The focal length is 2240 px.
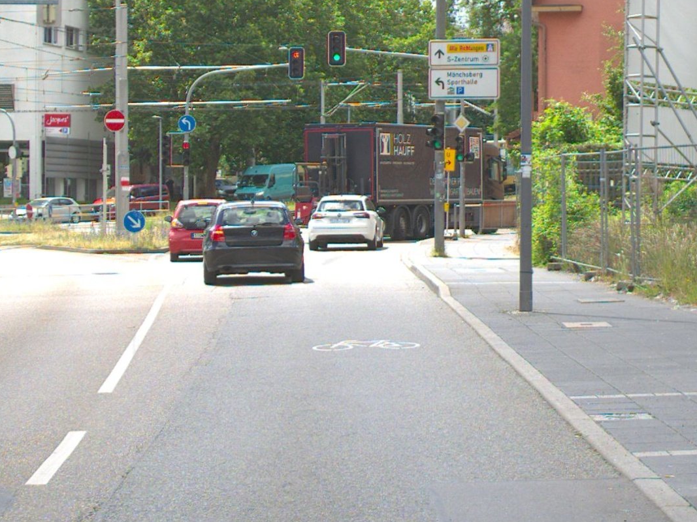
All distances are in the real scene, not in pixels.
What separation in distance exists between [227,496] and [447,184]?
199 feet

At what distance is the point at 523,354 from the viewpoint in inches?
841

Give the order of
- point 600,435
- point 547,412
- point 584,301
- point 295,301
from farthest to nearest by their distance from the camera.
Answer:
point 295,301 > point 584,301 > point 547,412 > point 600,435

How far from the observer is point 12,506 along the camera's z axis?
11789 mm

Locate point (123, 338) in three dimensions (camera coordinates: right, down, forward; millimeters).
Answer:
(-2671, 911, 26624)

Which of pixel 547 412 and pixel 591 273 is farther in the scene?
pixel 591 273

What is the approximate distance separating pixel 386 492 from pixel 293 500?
0.50m

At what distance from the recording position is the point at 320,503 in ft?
37.8

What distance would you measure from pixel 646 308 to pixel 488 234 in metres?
47.0

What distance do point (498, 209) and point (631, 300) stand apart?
4479 cm

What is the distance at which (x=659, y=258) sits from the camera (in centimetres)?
3059

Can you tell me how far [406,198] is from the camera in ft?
229

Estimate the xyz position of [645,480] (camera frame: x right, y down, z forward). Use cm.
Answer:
(159, 117, 1197)

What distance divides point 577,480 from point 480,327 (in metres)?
14.4

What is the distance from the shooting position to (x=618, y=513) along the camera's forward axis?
434 inches

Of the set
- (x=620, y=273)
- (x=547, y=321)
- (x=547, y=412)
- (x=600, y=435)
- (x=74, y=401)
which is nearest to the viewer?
(x=600, y=435)

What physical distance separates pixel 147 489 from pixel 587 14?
50966mm

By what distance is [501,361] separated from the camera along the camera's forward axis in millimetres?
21252

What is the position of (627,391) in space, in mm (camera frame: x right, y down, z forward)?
(2154, 1002, 17307)

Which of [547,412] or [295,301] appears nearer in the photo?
[547,412]

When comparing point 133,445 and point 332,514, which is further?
point 133,445

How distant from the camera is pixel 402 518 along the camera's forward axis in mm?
10954

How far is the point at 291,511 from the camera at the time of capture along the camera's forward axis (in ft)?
37.1
